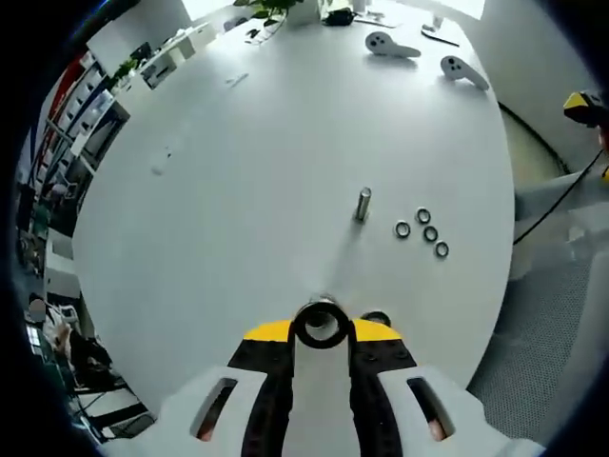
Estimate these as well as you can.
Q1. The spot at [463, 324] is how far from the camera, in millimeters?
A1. 169 millimeters.

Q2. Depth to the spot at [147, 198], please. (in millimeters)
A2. 269 millimeters.

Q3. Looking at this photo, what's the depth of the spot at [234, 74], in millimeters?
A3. 345 millimeters.

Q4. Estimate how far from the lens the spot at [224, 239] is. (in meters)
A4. 0.226 meters.

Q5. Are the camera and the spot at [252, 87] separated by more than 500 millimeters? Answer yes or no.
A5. No.

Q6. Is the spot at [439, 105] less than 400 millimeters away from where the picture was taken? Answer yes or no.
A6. Yes.

